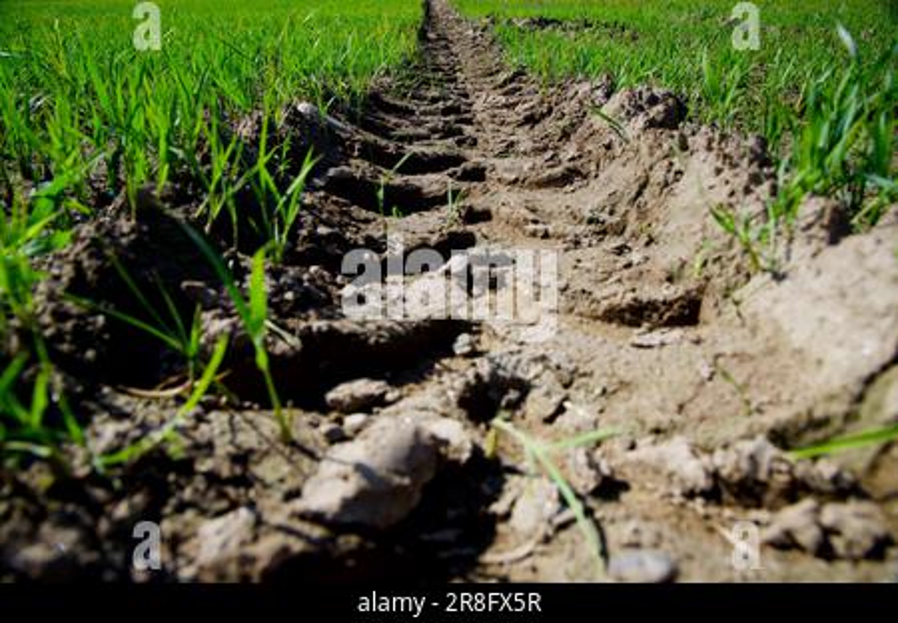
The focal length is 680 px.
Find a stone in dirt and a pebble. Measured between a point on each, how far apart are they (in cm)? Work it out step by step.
Stone in dirt: pixel (380, 472), depth ~ 40.8 cm
Pebble: pixel (643, 566), depth ~ 37.5 cm
Difference across the image ~ 15.5 cm
Depth difference = 40.8 - 37.5 = 3.3 cm
Distance = sqrt(difference across the image**2 + depth difference**2) = sqrt(15.5**2 + 3.3**2) = 15.8 cm
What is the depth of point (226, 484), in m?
0.405
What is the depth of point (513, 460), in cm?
46.7
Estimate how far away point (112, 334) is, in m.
0.471
